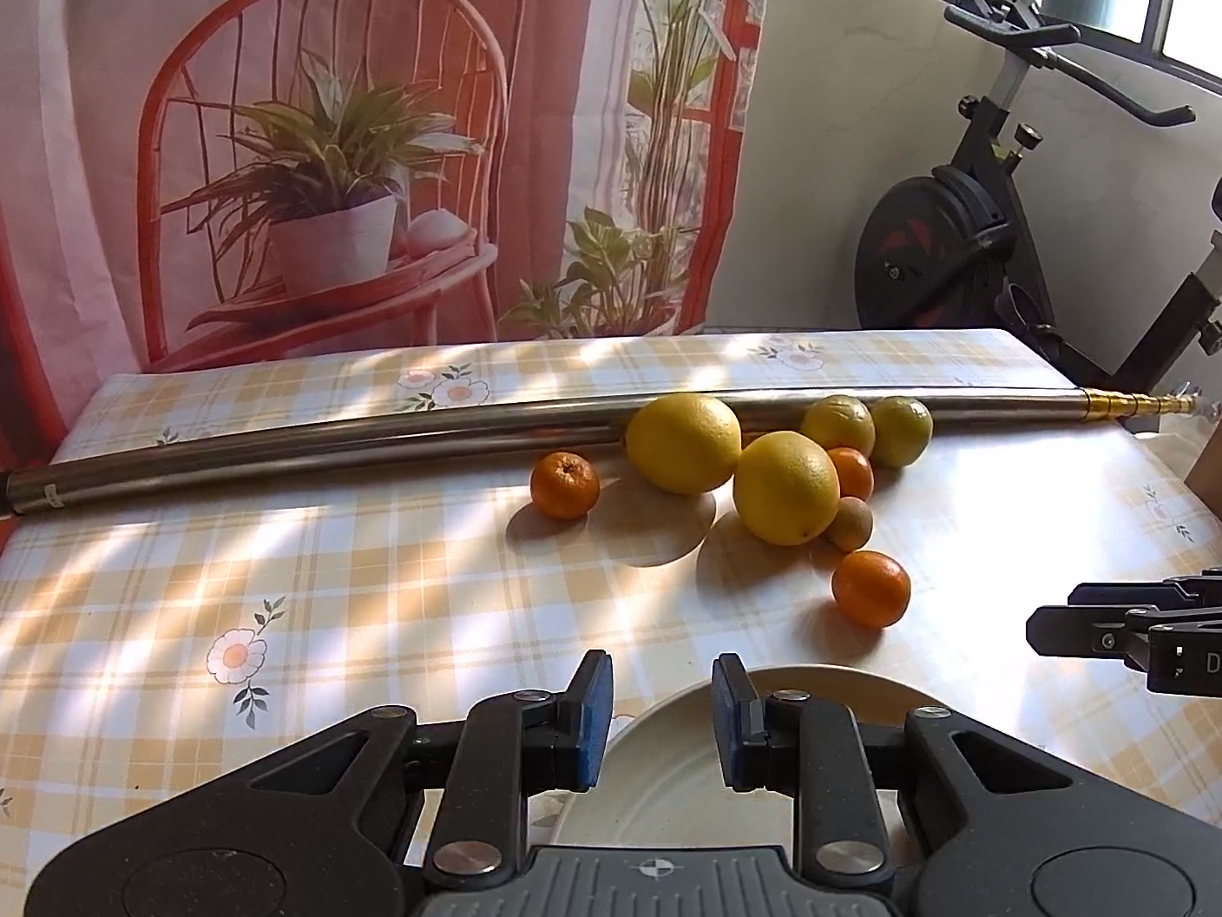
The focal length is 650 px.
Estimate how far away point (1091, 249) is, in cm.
107.8
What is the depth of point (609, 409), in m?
0.365
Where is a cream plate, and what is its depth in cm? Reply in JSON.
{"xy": [658, 793], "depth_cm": 22.0}
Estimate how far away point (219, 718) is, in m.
0.216
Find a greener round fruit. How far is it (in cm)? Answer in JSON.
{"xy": [903, 421], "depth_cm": 38.1}
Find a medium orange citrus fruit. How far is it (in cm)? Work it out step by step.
Position in the image: (566, 487)
Edge pixels: (530, 485), (600, 485)
Size in the image = 600 - 530 = 70 px
True size ≈ 3.5 cm
Distance from the camera = focal length × true size / size in the image = 650 × 3.5 / 70 = 32.5 cm
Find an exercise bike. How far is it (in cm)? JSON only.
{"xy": [947, 248], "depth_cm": 113.5}
